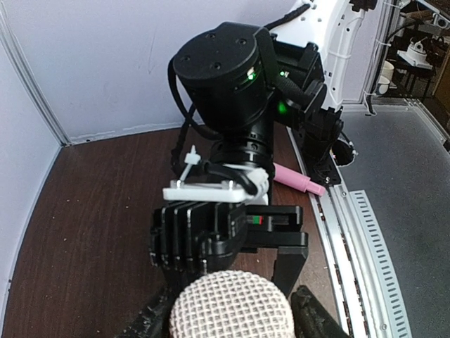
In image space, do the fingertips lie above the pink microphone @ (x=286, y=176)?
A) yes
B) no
B

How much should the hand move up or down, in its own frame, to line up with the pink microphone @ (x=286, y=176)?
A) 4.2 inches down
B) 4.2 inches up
A

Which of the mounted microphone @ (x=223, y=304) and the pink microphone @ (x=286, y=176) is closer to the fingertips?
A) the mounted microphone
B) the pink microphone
A

